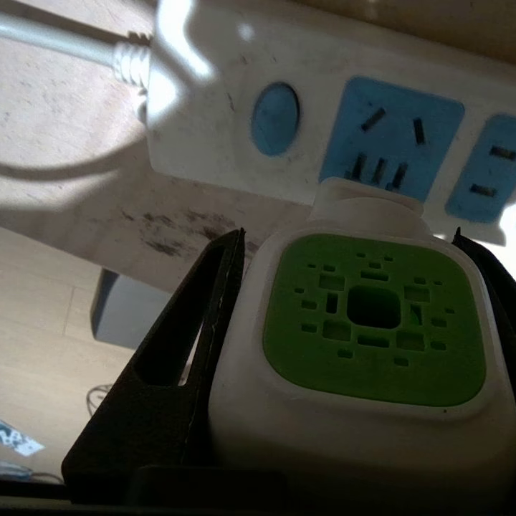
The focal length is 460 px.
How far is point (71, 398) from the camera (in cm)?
134.5
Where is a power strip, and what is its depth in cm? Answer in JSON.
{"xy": [302, 97], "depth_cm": 13.0}
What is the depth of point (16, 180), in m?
0.176
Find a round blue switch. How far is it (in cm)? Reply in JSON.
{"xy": [276, 110], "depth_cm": 13.1}
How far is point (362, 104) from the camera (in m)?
0.131
